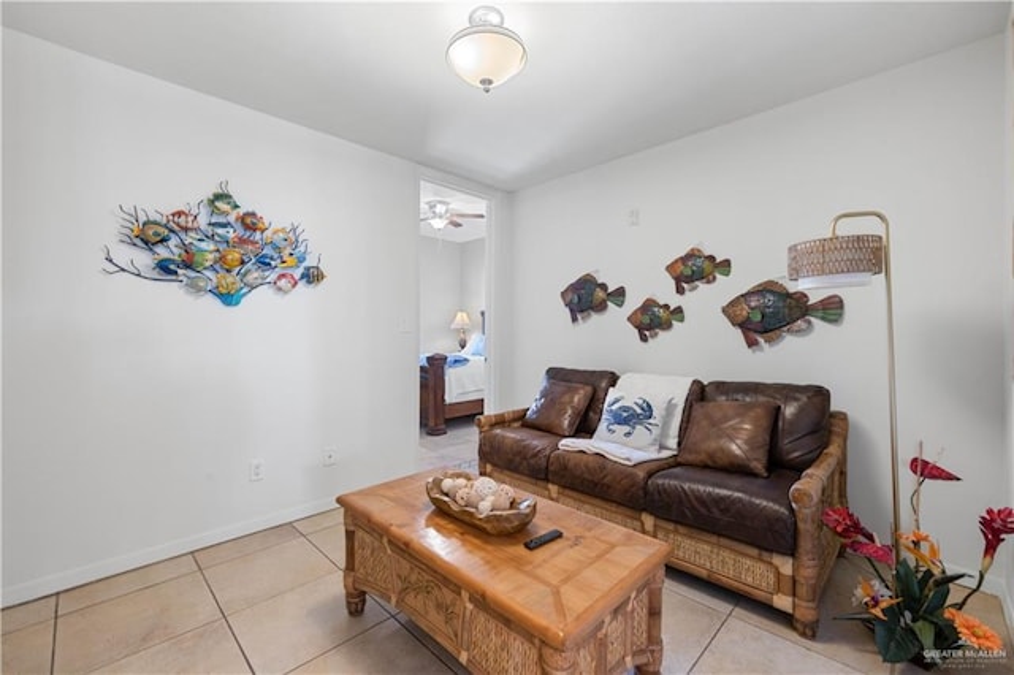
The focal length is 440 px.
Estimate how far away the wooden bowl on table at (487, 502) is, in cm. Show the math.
Opposite edges: (428, 480), (531, 523)
Actual span across the line of sight ≈ 38.6 cm
Span in the image = sqrt((531 - 428)^2 + (523 - 480)^2) = 112 px
Depth = focal length * actual span / span in the image = 440 * 38.6 / 112 = 151.6 cm
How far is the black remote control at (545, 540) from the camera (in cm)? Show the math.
Opposite edges: (525, 547), (562, 531)
Actual span across the line of sight ≈ 13.6 cm
Span in the image = sqrt((562 - 525)^2 + (547 - 531)^2) = 40 px
Depth = focal length * actual span / span in the image = 440 * 13.6 / 40 = 149.6 cm
